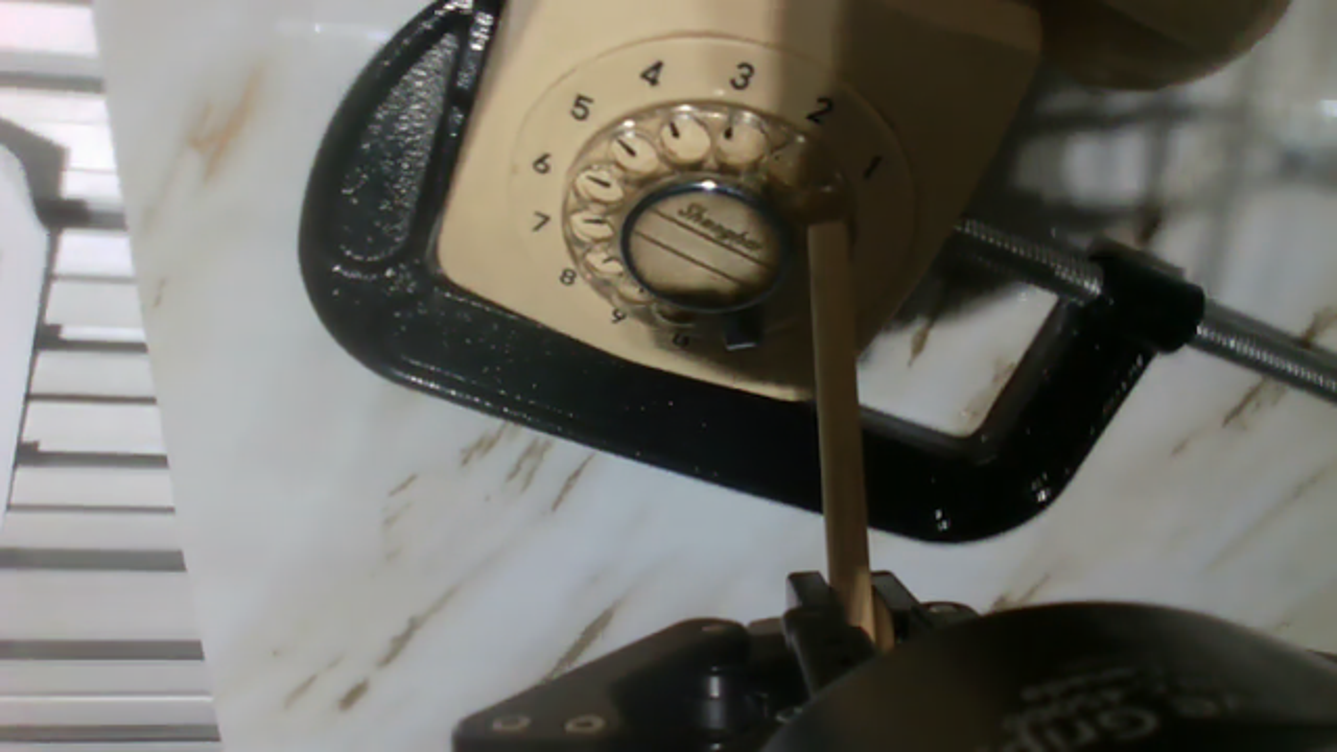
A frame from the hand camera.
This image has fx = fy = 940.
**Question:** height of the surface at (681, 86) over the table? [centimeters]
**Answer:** 9.3cm.

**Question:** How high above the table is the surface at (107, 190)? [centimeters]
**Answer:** 0.0cm.

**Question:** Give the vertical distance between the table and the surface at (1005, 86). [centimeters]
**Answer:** 9.9cm.

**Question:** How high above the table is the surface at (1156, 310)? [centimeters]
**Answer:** 2.7cm.

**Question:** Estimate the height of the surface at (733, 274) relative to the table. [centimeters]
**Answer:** 8.2cm.

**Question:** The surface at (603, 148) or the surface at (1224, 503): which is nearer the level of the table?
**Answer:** The surface at (1224, 503).

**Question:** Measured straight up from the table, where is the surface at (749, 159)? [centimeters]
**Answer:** 9.1cm.

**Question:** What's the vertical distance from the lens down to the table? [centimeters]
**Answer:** 32.6cm.

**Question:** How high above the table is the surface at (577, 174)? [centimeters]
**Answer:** 7.9cm.

